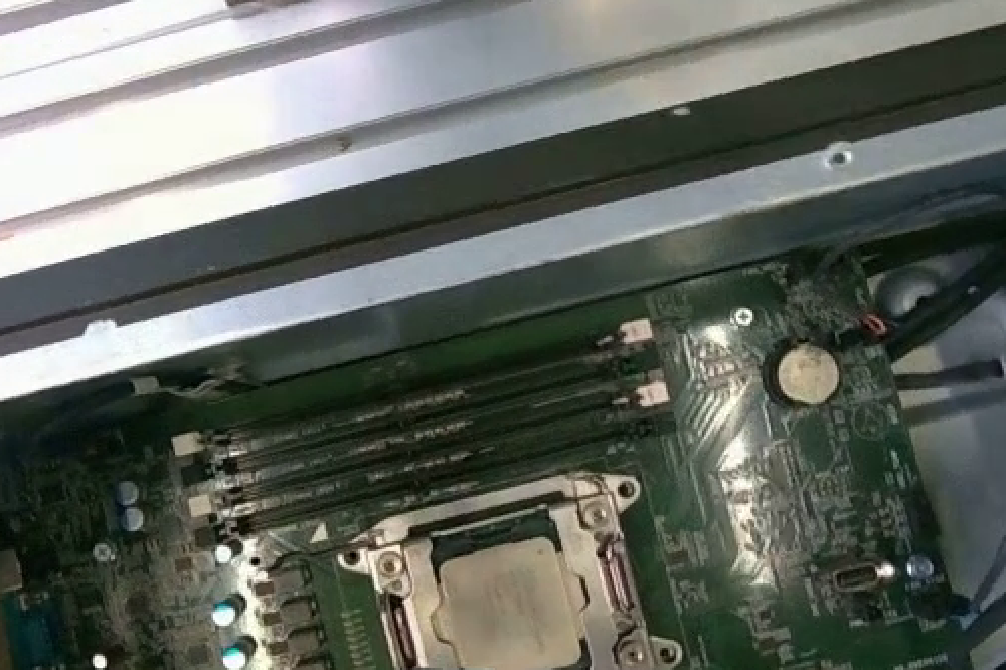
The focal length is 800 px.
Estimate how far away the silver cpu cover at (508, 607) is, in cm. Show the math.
Real size ≈ 8.2 cm
Endpoints: (389, 638), (633, 575)
Size in the image = √((633 − 389)² + (638 − 575)²) = 252 px
Depth = focal length × real size / size in the image = 800 × 8.2 / 252 = 26.0 cm
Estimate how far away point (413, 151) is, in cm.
30.4
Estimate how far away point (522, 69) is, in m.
0.301
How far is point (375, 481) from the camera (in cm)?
26.8
